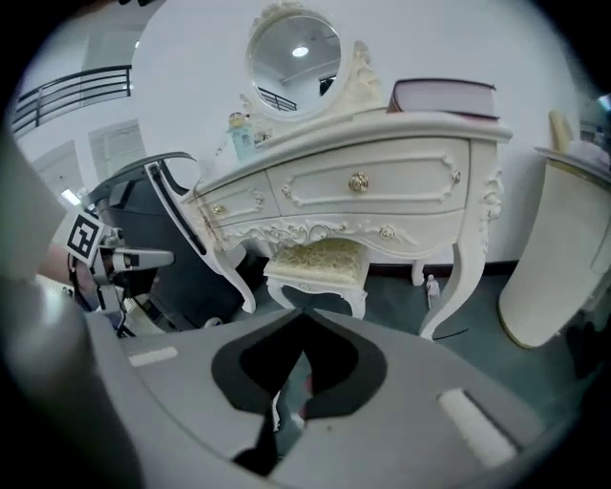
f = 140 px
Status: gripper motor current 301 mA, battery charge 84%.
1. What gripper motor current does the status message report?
301 mA
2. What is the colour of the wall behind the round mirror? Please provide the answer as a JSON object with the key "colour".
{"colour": "white"}
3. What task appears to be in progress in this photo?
Approaching a dressing table with a gripper
4. need distance the spot at pixel [200, 147] to the table near [372, 182]
Use cm.
It comes to 113.8 centimetres.
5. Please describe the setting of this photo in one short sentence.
The setting is an indoor room with ornate furniture standing on a dark greenish floor.
